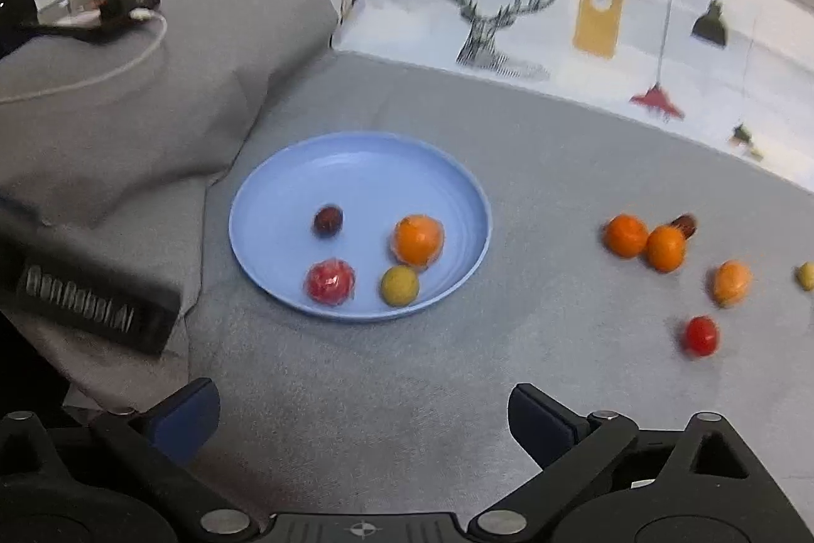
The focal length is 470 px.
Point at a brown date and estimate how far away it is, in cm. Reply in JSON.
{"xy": [328, 220], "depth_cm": 34.3}
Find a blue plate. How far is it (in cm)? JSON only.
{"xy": [305, 168], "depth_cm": 39.8}
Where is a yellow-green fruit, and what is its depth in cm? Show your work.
Position in the image: (401, 285)
Edge pixels: (399, 265), (399, 307)
Size in the image = 307 − 265 = 42 px
True size ≈ 2.8 cm
Distance = focal length × true size ÷ size in the image = 470 × 2.8 ÷ 42 = 31.3 cm
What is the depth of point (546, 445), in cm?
10.9
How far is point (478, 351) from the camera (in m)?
0.296
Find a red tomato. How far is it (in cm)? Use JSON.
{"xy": [701, 336], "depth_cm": 27.2}
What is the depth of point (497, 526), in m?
0.056
